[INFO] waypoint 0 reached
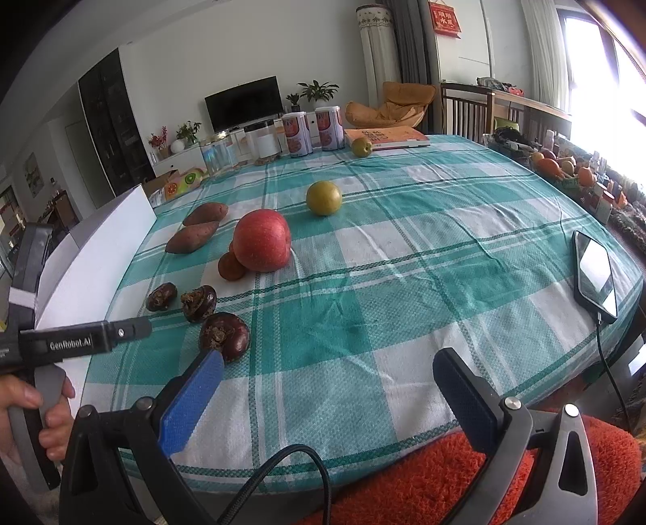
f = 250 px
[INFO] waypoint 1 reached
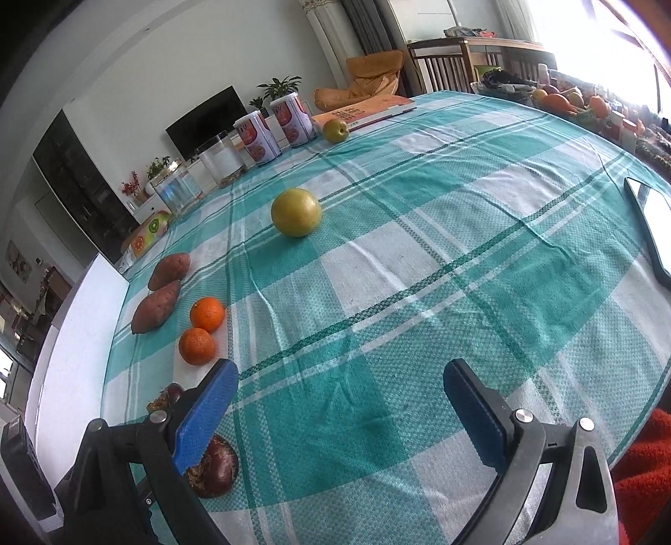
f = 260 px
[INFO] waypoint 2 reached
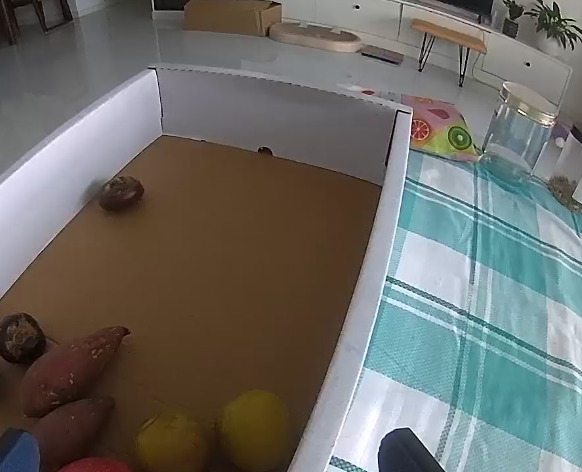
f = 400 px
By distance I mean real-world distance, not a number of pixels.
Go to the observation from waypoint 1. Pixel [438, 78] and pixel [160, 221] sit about 227.9 centimeters from each other.
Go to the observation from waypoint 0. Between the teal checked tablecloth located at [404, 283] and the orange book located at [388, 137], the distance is 50.0 centimeters.
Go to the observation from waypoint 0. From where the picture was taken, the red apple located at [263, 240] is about 23.3 centimeters away.
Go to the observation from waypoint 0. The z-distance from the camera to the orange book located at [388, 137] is 55.8 centimeters.
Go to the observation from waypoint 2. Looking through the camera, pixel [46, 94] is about 197.2 centimeters away.
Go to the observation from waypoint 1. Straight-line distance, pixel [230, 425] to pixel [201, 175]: 290.0 centimeters.
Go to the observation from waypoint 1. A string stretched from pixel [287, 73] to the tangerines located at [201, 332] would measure 298.3 centimeters.
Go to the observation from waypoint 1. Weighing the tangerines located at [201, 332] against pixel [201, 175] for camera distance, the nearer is the tangerines located at [201, 332].
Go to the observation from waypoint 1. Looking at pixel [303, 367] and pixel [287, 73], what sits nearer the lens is pixel [303, 367].
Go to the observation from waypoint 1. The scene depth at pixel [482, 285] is 15.2 centimeters.
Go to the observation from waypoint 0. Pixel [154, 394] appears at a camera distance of 17.5 centimeters.
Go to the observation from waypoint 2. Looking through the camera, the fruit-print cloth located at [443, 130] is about 53.0 centimeters away.
